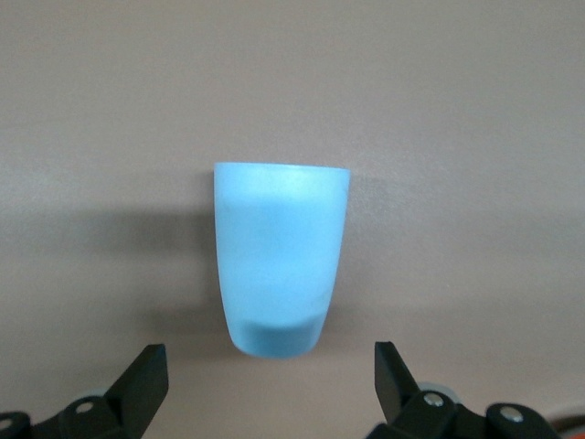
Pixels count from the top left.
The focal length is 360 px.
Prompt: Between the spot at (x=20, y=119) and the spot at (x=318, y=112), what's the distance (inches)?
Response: 7.9 inches.

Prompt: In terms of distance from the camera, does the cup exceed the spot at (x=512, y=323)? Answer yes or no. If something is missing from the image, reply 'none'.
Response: No.

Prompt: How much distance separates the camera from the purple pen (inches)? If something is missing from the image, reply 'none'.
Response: none

